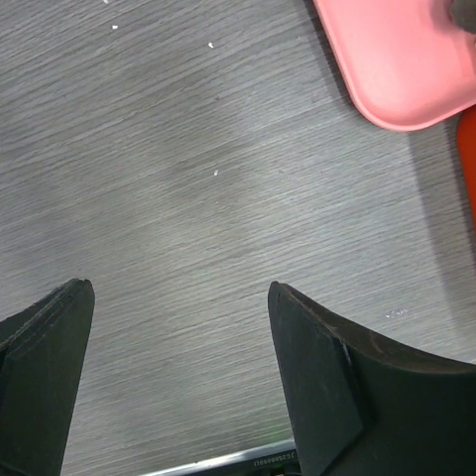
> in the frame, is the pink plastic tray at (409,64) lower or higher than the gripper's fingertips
higher
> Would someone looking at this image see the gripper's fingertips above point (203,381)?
yes
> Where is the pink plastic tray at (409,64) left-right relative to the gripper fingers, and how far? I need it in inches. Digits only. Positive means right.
+5.0
